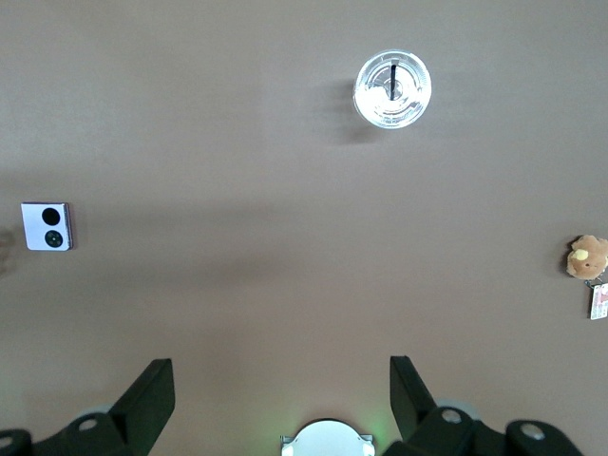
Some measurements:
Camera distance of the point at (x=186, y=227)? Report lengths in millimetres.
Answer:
about 652 millimetres
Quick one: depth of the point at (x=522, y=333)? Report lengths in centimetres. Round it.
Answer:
about 69 centimetres
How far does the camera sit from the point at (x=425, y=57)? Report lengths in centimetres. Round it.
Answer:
about 59 centimetres
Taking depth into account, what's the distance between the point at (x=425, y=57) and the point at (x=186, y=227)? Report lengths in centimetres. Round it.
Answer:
about 49 centimetres
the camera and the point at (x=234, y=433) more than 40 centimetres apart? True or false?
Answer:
true
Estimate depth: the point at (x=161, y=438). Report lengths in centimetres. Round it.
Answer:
about 75 centimetres
